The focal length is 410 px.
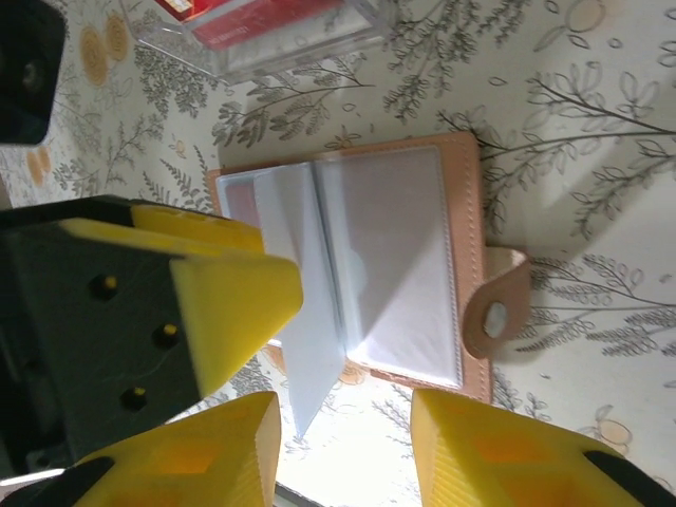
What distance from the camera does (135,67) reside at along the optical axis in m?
0.264

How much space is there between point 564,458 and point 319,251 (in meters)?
0.130

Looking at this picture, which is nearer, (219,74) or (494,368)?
(494,368)

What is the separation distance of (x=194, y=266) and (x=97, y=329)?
2.5 cm

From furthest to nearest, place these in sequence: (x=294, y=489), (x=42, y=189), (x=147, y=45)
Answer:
(x=42, y=189), (x=294, y=489), (x=147, y=45)

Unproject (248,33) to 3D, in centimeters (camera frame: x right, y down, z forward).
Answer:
(-4.2, -10.1, 18.8)

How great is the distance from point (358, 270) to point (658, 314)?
104 millimetres

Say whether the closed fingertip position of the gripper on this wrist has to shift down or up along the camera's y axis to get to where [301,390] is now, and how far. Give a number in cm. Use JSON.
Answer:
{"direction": "down", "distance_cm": 2.1}

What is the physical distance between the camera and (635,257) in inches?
4.82

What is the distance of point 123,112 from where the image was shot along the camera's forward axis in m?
0.290

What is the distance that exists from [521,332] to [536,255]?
30 millimetres

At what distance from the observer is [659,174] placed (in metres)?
0.114

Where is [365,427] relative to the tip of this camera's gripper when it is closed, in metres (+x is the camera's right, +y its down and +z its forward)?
(0.012, 0.057, 0.125)

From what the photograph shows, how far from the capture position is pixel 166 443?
69mm

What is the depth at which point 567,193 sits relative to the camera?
0.129m

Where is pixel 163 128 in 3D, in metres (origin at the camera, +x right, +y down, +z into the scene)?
(-0.114, -0.080, 0.263)

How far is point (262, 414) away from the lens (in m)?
0.078

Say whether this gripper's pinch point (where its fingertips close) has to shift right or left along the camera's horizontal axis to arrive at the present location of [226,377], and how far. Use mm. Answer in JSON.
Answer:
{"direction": "left", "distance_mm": 30}

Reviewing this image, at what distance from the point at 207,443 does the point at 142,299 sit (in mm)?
38

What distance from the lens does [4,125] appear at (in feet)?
0.387

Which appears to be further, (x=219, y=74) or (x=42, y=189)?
(x=42, y=189)

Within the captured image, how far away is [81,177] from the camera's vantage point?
1.206 ft

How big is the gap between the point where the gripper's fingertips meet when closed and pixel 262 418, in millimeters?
23

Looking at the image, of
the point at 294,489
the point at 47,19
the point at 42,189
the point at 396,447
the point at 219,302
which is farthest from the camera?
the point at 42,189

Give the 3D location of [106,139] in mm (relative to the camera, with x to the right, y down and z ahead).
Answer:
(-183, -88, 318)

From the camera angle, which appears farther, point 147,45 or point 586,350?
point 147,45

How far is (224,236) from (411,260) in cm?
7.0
